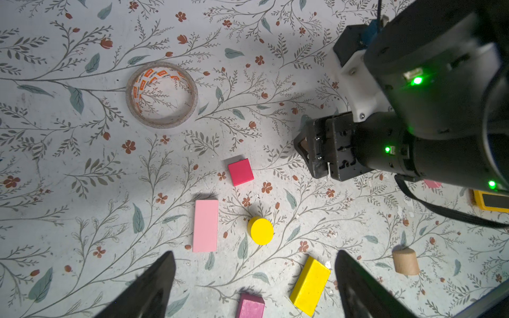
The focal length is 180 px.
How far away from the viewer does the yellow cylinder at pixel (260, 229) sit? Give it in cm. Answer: 22.6 cm
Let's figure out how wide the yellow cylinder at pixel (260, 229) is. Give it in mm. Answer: 29 mm
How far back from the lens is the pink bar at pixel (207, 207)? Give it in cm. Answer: 23.3 cm
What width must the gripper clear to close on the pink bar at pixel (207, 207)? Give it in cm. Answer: 2.9 cm
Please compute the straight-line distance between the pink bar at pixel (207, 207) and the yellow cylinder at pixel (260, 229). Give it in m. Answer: 0.073 m
